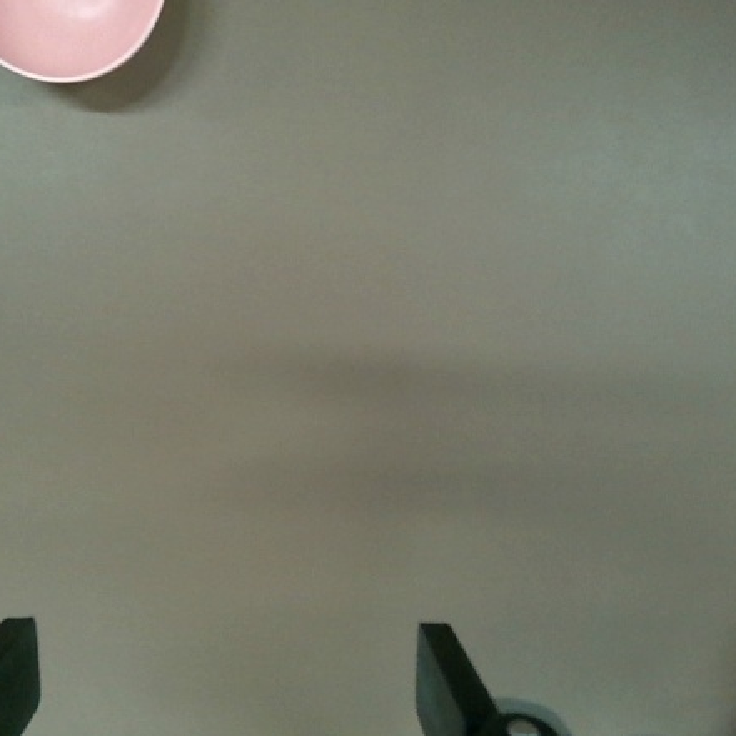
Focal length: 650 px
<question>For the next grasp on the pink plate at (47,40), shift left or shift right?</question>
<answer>left</answer>
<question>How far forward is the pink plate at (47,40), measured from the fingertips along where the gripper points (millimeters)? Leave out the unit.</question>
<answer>293</answer>
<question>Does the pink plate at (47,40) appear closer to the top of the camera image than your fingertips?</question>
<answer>yes</answer>
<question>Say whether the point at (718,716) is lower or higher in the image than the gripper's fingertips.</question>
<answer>lower</answer>
